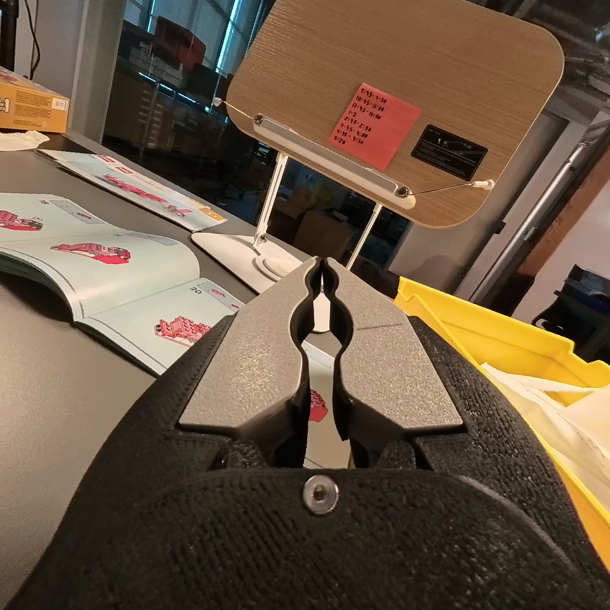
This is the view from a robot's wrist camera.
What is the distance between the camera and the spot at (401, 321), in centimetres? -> 9.2 cm
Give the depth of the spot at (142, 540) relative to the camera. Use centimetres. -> 4.9 cm
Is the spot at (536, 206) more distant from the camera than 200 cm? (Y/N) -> Y
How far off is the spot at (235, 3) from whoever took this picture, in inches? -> 165.3 in
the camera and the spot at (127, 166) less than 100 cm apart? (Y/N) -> Y
